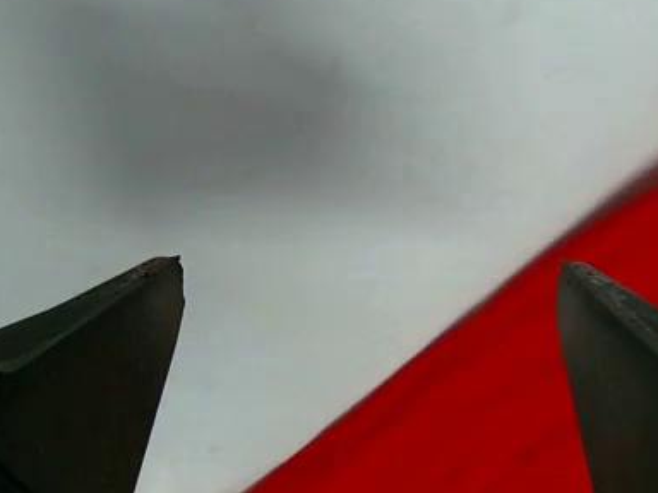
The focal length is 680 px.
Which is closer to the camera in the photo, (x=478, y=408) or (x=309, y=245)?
(x=309, y=245)

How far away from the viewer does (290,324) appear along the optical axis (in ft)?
0.997

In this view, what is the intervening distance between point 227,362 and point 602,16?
0.704 ft

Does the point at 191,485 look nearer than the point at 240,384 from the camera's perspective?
No

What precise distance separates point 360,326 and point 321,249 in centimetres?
4.9

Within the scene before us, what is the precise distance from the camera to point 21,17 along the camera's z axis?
0.212 metres

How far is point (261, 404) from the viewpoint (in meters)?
0.335

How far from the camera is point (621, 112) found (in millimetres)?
252

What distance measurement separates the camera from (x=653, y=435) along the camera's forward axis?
0.092 m

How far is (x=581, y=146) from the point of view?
0.852 feet

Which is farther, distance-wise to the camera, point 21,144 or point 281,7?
point 21,144

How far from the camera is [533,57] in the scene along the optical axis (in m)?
0.234

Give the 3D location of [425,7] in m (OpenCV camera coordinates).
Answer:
(0.033, -0.080, 0.220)

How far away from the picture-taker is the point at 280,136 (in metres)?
0.245

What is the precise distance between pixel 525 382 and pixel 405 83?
7.05 inches

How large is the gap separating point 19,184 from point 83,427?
16.3 cm

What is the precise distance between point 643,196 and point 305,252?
0.477 ft

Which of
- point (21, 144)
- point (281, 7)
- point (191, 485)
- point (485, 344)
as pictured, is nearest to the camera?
point (281, 7)

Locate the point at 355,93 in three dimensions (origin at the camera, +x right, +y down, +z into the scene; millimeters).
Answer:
(10, -55, 237)

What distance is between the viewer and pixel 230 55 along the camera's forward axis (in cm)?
22.5

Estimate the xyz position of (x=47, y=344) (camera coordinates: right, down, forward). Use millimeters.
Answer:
(-40, 14, 100)

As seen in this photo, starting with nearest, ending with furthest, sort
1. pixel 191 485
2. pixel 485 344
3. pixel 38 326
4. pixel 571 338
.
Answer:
1. pixel 38 326
2. pixel 571 338
3. pixel 485 344
4. pixel 191 485
